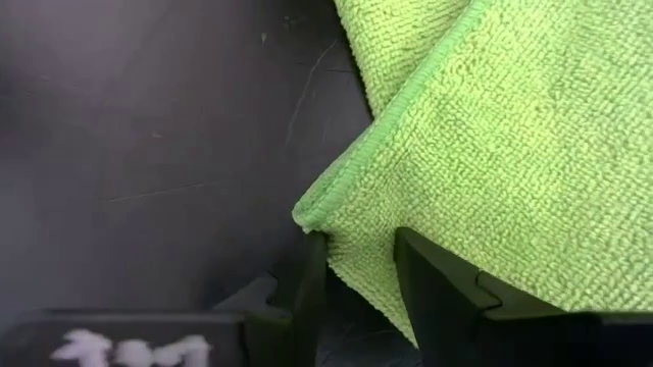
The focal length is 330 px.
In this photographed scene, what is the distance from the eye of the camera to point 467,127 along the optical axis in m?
0.112

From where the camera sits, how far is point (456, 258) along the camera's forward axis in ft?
0.262

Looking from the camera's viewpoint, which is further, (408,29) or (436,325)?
(408,29)

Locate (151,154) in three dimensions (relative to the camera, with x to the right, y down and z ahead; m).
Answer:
(-0.065, -0.012, 0.122)

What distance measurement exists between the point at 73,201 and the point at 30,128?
3.4 centimetres

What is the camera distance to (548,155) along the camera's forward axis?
113mm

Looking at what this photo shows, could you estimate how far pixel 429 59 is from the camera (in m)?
0.113

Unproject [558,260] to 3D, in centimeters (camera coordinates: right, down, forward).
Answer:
(7.7, 2.5, 10.9)

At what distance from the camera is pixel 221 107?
12.3cm

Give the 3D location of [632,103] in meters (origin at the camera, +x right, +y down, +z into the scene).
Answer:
(0.104, -0.028, 0.111)

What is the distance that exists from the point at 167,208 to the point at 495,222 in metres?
0.115

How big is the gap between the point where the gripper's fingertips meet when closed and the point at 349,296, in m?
0.020

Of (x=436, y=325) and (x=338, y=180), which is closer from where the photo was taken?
(x=436, y=325)

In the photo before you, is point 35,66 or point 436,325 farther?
point 35,66

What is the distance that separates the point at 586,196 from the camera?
11.1 cm

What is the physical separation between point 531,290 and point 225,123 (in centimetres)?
12.0

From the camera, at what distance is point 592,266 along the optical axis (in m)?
0.107

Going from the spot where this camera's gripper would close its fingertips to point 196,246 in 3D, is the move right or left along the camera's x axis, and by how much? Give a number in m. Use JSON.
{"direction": "left", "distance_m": 0.058}

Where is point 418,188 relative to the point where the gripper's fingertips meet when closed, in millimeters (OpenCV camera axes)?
(20, -18, 2)

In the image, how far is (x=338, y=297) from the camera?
0.368ft

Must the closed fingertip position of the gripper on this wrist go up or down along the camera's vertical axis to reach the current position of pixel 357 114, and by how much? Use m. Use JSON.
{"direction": "up", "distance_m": 0.044}

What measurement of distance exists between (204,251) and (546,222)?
11.9 centimetres

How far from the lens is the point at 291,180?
0.391ft

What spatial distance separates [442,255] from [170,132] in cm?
10.3

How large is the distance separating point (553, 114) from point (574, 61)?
0.021m
